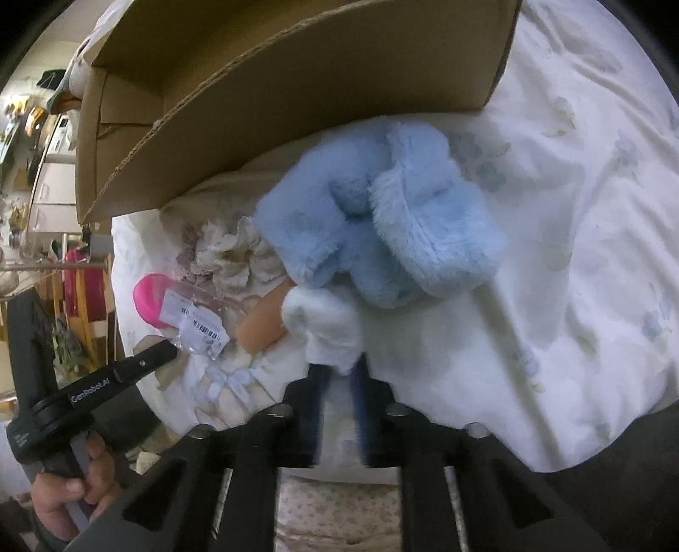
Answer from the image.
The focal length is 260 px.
Weighing the surface at (x=306, y=436) against the surface at (x=139, y=207) for camera distance, the nearer is the surface at (x=306, y=436).
Weighing the surface at (x=257, y=401) against the surface at (x=520, y=192) for camera distance, the nearer is the surface at (x=520, y=192).
Weighing the surface at (x=429, y=228) against the surface at (x=253, y=178) for camera distance, the nearer is the surface at (x=429, y=228).
The surface at (x=400, y=236) has a depth from the camera of 0.070 metres.
